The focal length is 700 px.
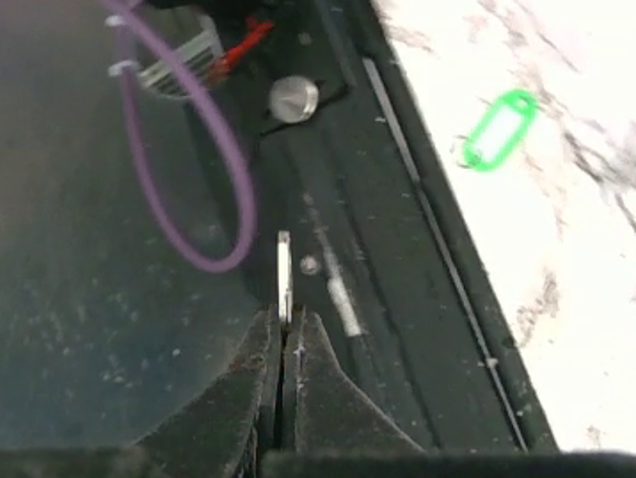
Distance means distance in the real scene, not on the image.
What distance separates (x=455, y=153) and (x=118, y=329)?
0.864ft

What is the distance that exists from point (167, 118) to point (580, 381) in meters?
0.306

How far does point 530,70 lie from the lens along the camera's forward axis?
370 millimetres

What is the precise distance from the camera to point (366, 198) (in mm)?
410

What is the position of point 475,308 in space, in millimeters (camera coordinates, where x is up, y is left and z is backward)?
(-38, -86, -381)

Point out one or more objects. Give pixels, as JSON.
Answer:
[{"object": "key", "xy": [283, 272]}]

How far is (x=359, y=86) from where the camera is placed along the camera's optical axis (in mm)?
414

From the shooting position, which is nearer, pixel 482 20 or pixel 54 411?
pixel 482 20

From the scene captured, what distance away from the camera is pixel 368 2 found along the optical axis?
41.3 centimetres

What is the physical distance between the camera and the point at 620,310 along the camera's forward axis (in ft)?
1.139

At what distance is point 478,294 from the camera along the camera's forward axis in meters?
0.381

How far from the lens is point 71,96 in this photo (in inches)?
20.26

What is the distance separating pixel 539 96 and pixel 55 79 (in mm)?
353

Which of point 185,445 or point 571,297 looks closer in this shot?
point 185,445

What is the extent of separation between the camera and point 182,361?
463 mm

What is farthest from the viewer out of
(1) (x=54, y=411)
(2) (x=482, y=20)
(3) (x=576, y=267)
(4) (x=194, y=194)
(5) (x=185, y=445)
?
(1) (x=54, y=411)

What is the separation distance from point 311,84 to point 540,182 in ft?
0.484

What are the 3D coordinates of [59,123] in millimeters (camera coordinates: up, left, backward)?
(86, 193, -519)
